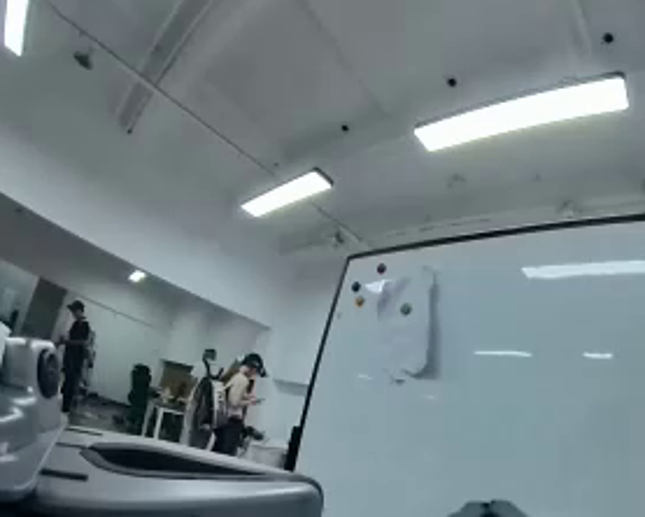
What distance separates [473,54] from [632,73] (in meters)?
0.992

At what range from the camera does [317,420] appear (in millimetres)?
983

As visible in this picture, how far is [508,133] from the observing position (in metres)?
2.322

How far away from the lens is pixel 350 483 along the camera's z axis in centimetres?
79.0

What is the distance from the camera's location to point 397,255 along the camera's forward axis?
1.051 metres

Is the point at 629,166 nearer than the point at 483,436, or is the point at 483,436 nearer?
the point at 483,436

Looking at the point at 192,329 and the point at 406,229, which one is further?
the point at 192,329

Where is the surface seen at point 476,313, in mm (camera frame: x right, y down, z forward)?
(337, 118, 737)

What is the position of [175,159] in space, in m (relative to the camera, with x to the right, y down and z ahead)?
(-1.661, -1.098, 4.251)

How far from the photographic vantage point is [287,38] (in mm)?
2557

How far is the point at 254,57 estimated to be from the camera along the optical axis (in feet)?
9.244

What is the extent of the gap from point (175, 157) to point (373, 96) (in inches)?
97.23

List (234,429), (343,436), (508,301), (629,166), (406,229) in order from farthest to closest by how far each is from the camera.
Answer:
(406,229)
(234,429)
(629,166)
(343,436)
(508,301)

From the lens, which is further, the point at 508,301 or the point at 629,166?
the point at 629,166

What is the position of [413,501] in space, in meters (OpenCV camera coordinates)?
(0.153, 0.516, 0.633)

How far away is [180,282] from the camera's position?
14.201 feet

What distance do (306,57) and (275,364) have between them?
357.1cm

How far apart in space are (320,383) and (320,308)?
3575 millimetres

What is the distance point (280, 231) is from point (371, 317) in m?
4.076

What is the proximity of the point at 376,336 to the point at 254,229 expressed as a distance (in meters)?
4.083

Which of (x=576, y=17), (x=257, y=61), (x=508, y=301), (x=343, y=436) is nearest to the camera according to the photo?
(x=508, y=301)

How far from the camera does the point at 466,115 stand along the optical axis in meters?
1.811

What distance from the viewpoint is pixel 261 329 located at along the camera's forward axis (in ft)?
17.409
